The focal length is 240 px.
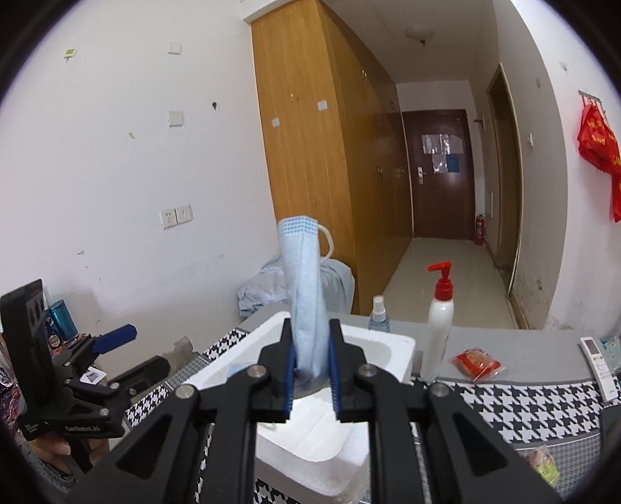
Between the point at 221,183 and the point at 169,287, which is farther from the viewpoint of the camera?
the point at 221,183

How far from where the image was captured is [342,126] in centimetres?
121.5

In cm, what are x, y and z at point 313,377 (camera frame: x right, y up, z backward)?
(0.1, -4.9, -9.5)

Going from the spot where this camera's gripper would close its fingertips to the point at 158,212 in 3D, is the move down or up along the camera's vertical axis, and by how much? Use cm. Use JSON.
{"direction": "up", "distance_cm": 28.5}

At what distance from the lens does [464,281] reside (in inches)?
79.81

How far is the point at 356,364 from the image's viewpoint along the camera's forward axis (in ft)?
0.275

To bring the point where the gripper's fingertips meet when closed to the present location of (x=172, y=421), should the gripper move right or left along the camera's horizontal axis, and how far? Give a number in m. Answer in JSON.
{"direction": "left", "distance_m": 0.042}

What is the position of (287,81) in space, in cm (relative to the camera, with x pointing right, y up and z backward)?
(-15.7, 120.8, -122.5)

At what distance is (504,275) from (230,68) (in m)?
3.072

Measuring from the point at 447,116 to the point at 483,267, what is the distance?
227.0cm

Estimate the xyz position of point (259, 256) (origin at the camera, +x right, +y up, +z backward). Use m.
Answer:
(-0.345, 0.053, -1.576)

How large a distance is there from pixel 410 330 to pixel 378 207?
5.151 ft

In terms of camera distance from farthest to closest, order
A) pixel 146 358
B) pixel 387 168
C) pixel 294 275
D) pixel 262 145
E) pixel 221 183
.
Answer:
pixel 387 168 > pixel 262 145 > pixel 221 183 > pixel 146 358 > pixel 294 275

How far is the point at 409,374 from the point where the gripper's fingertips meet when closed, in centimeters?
13.7

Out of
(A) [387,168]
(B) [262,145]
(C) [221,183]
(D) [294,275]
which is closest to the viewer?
(D) [294,275]

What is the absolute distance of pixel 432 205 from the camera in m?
3.281

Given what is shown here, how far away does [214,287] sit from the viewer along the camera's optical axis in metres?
1.281

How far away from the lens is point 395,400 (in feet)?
0.201

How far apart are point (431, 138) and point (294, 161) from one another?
8.874 ft

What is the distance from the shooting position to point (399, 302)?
1.934 metres

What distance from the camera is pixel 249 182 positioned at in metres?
1.434

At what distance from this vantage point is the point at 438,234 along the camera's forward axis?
132.72 inches

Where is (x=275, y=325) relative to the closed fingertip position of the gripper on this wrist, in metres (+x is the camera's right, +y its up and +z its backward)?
(-0.044, -0.038, -0.154)

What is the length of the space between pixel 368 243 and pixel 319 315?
1619 millimetres

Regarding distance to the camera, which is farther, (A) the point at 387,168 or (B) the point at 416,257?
(B) the point at 416,257

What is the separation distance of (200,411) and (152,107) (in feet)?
4.387
